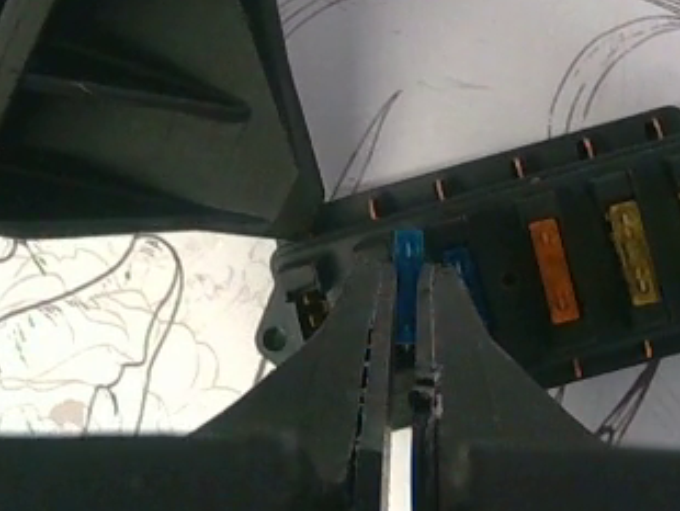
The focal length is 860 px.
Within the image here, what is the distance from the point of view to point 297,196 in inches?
6.89

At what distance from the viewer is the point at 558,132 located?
0.629 ft

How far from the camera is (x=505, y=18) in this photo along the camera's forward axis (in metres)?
0.193

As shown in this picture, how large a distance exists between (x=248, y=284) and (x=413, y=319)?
9.1cm

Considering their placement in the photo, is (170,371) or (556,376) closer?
(556,376)

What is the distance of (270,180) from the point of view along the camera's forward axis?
0.550ft

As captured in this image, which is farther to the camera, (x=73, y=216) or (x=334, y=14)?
(x=334, y=14)

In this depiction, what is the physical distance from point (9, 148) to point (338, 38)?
3.51 inches

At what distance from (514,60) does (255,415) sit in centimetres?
13.2

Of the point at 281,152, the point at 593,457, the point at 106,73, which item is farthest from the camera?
the point at 281,152

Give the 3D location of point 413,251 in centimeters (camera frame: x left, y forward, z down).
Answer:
(-1.3, 14.9, -0.1)

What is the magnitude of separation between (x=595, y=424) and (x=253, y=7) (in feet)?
0.390

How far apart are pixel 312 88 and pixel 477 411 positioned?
129mm

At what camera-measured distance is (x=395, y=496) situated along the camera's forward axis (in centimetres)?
11.3

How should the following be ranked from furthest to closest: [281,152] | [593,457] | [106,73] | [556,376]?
[556,376] → [281,152] → [106,73] → [593,457]

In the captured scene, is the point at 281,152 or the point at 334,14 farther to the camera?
the point at 334,14

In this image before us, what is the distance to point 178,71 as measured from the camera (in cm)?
14.2

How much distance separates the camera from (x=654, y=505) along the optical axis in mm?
33

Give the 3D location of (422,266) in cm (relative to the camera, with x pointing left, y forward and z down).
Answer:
(-1.4, 14.1, 0.2)

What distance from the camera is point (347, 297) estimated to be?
12.5cm

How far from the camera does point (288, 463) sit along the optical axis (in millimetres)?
42

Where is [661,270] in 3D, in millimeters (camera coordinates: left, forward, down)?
(-65, 170, 3)

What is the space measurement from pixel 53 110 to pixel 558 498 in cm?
11.8
